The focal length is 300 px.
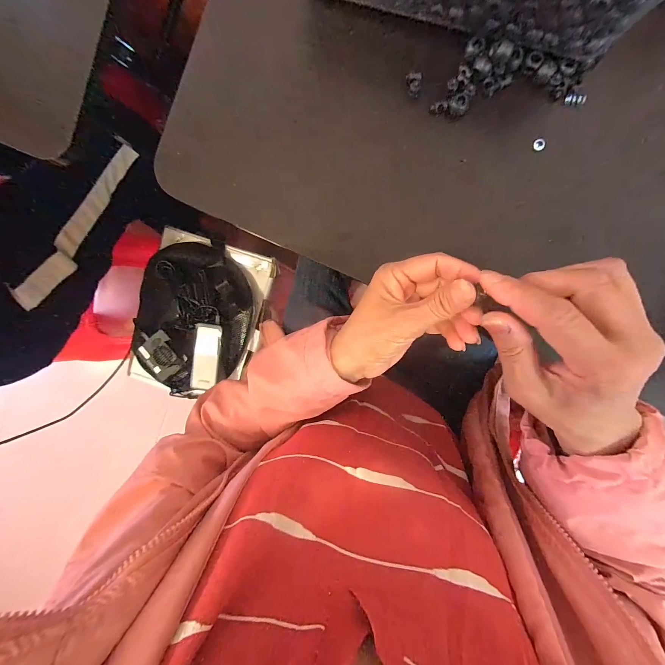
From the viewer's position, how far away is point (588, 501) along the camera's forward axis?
20.9 centimetres

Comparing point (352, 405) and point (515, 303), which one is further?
point (352, 405)

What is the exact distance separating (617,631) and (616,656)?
1.4cm

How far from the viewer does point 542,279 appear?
178 millimetres

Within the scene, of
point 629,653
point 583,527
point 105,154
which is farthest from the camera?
point 105,154

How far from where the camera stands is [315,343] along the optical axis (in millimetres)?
249

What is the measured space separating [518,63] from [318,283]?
0.347m

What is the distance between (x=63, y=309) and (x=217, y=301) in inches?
11.37

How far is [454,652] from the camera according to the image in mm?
166

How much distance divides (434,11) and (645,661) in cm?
45.6

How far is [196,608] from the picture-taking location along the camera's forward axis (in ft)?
0.513

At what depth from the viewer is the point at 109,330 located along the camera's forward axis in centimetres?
119.7

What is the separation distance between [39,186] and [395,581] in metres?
0.696

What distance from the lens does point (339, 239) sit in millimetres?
486

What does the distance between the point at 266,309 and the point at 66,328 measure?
39.8 centimetres

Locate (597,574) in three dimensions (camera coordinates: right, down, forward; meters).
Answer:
(0.181, 0.166, 0.202)

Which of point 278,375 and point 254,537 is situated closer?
point 254,537

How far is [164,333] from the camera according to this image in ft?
1.867

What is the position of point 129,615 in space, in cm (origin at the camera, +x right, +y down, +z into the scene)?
(-10.6, 14.8, 15.5)

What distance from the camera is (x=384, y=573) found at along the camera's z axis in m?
0.196

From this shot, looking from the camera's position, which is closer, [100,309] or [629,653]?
[629,653]

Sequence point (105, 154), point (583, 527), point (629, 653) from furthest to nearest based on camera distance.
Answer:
point (105, 154) > point (583, 527) > point (629, 653)

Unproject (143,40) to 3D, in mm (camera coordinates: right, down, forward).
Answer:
(-212, -327, 332)
